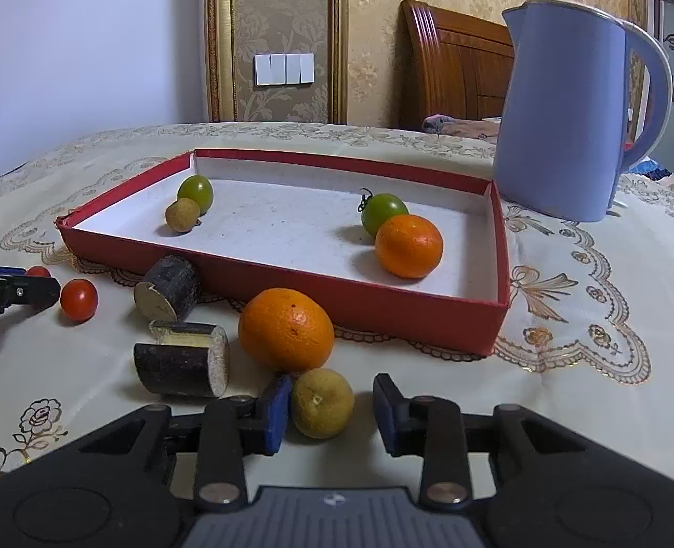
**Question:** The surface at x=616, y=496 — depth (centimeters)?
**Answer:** Roughly 4.4 cm.

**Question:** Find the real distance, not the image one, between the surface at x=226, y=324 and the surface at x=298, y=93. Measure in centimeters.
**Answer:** Roughly 97.8 cm.

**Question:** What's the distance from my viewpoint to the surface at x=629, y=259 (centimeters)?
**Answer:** Roughly 28.0 cm.

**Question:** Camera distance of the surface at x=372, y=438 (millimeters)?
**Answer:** Roughly 147 mm.

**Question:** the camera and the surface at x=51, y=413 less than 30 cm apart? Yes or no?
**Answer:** Yes.

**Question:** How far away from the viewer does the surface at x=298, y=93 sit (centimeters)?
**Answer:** Roughly 101.9 cm.

